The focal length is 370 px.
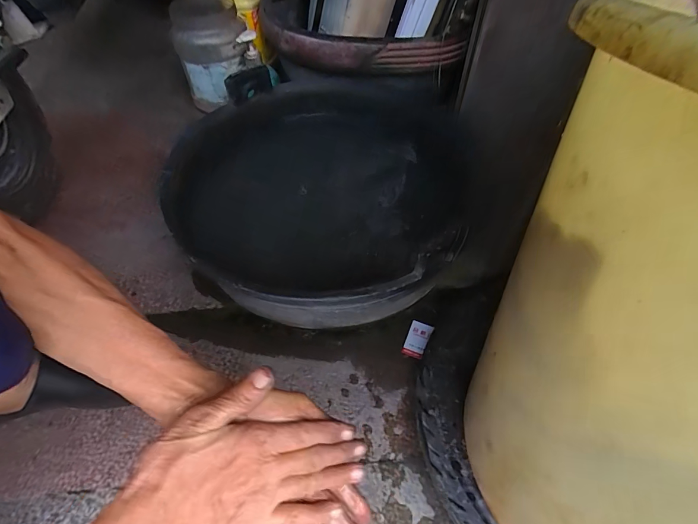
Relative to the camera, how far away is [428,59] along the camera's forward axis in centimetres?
65.2

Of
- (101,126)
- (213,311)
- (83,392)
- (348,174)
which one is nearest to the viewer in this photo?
(83,392)

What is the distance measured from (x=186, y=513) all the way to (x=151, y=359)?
11.1cm

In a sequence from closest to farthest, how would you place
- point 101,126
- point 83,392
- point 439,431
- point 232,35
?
point 439,431
point 83,392
point 232,35
point 101,126

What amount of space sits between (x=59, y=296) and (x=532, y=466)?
0.355 meters

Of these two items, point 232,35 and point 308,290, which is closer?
point 308,290

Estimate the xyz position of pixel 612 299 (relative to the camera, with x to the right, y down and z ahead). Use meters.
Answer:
(0.114, 0.016, 0.160)

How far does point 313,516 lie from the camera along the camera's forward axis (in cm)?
28.1

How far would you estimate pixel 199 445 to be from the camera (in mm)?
250

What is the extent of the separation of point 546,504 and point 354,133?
0.567m

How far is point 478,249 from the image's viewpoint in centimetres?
54.2

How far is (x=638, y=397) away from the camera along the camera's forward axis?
157 millimetres

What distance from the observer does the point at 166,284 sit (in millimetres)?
533

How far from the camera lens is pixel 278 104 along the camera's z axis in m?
0.635

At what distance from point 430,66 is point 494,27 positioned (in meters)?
0.173

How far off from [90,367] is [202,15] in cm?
72.2

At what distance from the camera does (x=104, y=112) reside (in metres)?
0.801

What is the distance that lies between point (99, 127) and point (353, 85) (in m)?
0.546

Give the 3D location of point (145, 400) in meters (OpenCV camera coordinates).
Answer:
(-0.156, 0.106, 0.283)

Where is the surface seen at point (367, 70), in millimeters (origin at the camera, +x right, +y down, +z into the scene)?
(32, -334, 646)

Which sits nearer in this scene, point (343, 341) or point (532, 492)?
point (532, 492)

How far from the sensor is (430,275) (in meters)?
0.423

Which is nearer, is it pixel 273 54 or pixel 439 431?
pixel 439 431
